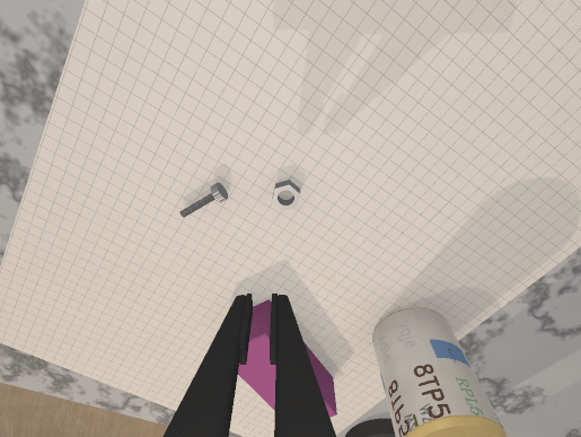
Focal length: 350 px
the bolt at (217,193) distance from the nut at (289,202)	5.5 centimetres
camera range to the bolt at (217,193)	25.5 centimetres
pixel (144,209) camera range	27.8 centimetres
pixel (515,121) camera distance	24.2 centimetres
